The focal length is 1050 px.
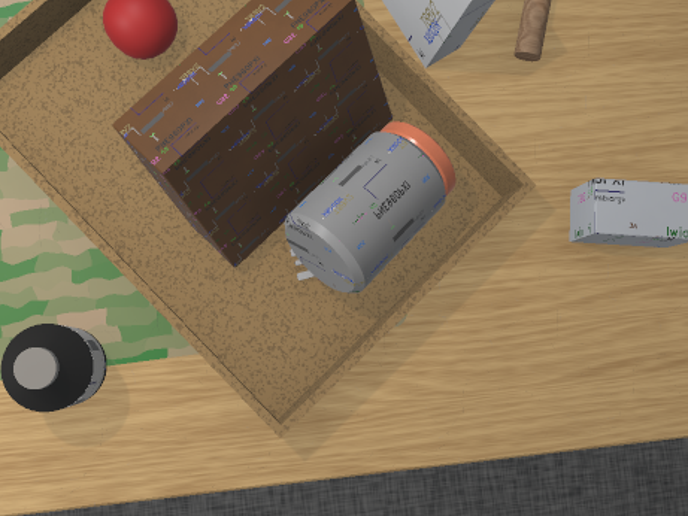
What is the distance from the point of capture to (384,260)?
83.8 cm

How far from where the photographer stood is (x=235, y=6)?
0.948 metres

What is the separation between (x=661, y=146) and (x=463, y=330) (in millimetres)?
257

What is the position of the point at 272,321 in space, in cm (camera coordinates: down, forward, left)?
(5.6, 92.6, 6.3)

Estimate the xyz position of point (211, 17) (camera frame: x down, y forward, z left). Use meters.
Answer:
(-0.218, 0.945, 0.120)

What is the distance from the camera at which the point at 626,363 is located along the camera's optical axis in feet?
3.152

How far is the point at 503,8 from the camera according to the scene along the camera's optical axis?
0.980m

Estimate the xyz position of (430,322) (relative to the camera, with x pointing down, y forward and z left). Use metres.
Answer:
(0.058, 0.945, -0.078)

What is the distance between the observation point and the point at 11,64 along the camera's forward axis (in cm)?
91.2

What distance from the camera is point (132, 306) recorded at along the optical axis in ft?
3.009

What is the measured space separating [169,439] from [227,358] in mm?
85

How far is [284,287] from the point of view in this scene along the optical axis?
0.930 metres

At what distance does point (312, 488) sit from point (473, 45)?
2.876 ft

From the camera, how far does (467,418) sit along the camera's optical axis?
0.941m

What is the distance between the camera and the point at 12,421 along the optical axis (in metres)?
0.899
